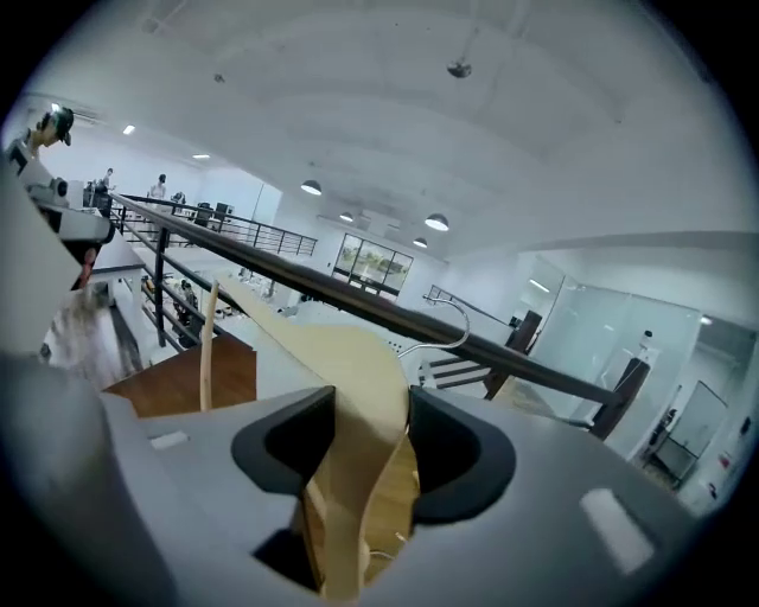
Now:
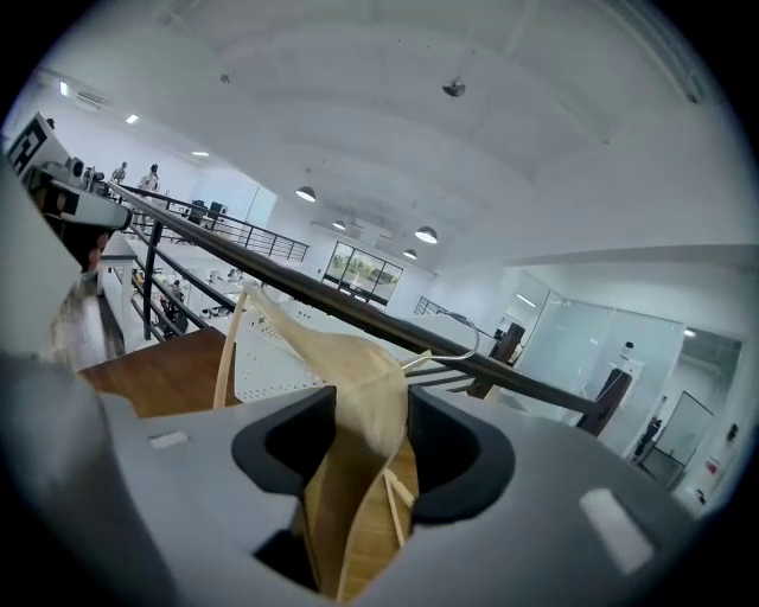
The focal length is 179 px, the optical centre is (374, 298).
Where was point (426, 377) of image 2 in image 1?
[443, 368]
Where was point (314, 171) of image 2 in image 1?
[318, 164]
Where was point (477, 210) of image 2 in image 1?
[487, 195]
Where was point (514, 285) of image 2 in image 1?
[528, 270]
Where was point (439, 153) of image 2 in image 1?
[446, 138]
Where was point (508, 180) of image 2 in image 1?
[518, 163]
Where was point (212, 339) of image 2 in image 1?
[233, 347]
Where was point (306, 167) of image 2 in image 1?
[310, 161]
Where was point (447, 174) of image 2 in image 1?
[455, 159]
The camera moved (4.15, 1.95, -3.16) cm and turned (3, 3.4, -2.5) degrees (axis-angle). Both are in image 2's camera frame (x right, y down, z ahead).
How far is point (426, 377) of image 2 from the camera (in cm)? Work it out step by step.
Match in image 1: (443, 368)
Lens distortion: small
Without the rotation = (443, 368) rotated by (-3, -3.4, 2.5) degrees = (429, 380)
Shift in x = 429 − 426 = 3 px, too small to triangulate
Depth by eye ≈ 208.1 cm
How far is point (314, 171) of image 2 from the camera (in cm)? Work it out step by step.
Match in image 1: (318, 164)
Lens distortion: too large to triangulate
Depth by eye ≈ 454.5 cm
